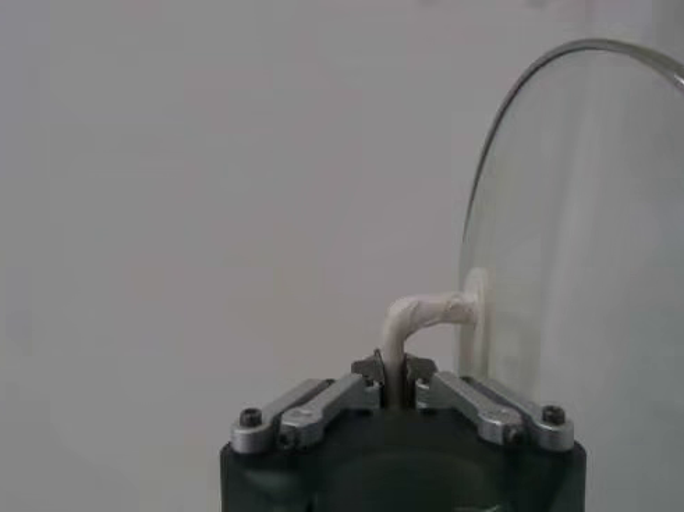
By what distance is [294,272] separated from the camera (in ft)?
1.797

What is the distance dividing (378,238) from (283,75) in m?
0.217

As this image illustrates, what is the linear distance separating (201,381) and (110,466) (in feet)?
0.519

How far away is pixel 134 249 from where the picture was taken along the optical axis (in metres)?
0.552

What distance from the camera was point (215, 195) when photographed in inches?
21.41

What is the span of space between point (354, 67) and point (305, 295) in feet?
0.887

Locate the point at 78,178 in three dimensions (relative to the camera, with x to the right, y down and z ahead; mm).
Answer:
(-308, -90, 549)

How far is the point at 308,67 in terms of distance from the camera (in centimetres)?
52.8

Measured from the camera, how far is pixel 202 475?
1.889ft

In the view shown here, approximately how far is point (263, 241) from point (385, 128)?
193 millimetres

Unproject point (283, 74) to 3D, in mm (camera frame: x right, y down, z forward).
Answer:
(-67, -208, 530)

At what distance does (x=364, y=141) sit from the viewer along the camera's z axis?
530 mm

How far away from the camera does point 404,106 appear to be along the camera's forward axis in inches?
20.65

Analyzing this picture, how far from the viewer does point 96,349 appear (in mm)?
563

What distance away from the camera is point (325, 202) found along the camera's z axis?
53.9cm

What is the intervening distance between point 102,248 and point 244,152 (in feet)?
0.668

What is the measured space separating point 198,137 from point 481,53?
0.339 meters

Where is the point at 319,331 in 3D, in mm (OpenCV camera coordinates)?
(-26, 91, 554)
